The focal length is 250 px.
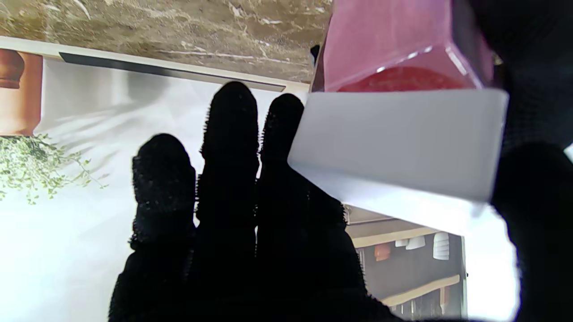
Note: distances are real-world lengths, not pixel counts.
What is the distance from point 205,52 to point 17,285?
21.89 inches

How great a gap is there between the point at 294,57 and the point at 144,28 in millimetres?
249

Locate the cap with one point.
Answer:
(398, 142)

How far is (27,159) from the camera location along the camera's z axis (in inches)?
17.82

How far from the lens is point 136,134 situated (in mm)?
534

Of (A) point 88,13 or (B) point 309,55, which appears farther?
(B) point 309,55

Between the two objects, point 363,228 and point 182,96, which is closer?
point 182,96

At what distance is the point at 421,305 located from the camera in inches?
33.49

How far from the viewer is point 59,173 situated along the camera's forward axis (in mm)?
475

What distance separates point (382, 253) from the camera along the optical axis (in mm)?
780

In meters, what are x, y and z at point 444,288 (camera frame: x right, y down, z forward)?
(0.626, 0.484, 0.909)

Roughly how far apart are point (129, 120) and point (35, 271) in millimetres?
336

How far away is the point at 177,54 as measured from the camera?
45.1cm

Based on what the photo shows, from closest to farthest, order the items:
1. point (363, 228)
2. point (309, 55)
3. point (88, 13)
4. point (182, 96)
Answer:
point (88, 13), point (309, 55), point (182, 96), point (363, 228)

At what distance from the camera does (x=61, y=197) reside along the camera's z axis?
476 millimetres

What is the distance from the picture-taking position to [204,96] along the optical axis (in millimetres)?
595

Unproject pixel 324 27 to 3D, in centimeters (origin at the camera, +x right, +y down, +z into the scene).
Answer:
(6.8, -19.5, 35.9)

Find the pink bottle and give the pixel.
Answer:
[393, 40]

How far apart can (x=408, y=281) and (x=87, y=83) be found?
1061 millimetres
